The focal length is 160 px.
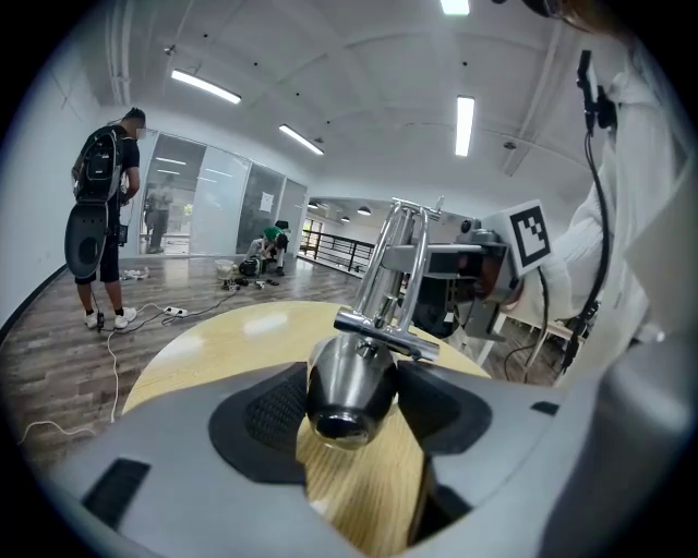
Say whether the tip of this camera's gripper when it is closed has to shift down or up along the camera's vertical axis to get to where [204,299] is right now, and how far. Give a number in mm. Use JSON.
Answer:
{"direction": "down", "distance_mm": 168}

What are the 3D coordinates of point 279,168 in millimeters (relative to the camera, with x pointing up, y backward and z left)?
(3126, -3862, 2015)

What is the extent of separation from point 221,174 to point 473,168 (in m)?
5.75

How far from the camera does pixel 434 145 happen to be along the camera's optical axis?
2984mm

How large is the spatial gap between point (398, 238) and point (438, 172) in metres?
4.42

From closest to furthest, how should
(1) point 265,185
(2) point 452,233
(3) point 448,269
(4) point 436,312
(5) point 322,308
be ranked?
1. (3) point 448,269
2. (5) point 322,308
3. (4) point 436,312
4. (1) point 265,185
5. (2) point 452,233

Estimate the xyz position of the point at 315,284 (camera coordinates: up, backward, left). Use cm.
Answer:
(-9.9, -311.7, 69.6)

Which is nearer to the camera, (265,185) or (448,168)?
(448,168)

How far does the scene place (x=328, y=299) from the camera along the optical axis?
2.57 meters

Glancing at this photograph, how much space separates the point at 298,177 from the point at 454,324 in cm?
540.3

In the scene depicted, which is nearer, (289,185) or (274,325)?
(274,325)

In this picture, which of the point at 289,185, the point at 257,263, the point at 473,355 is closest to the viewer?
the point at 473,355

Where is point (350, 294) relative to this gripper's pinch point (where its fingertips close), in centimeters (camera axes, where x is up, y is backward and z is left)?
(-22.8, -295.4, 3.1)

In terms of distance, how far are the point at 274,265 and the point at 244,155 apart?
112.40 inches

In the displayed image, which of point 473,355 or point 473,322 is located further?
point 473,355

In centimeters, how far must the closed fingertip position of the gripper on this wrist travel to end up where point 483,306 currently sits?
15.3

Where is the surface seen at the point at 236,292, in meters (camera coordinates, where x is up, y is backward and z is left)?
(-0.170, -1.920, 1.538)

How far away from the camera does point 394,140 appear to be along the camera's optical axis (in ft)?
10.84

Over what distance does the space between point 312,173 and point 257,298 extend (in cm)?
472.2

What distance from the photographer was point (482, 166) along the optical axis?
2705mm

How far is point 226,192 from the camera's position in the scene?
9.909ft

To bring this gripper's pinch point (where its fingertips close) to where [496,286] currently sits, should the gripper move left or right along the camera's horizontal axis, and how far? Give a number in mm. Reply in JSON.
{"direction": "right", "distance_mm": 135}

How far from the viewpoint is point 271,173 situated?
12.298ft

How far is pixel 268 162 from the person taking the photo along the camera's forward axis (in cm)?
355.0

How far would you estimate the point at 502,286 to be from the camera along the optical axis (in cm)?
12.9

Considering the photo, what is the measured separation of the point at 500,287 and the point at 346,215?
601.9 cm

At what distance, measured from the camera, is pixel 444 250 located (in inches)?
5.97
